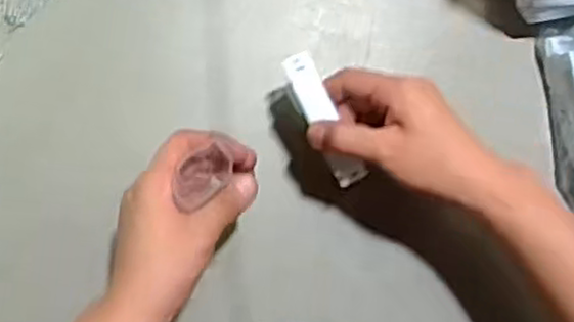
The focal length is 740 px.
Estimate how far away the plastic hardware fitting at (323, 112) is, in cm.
52.6
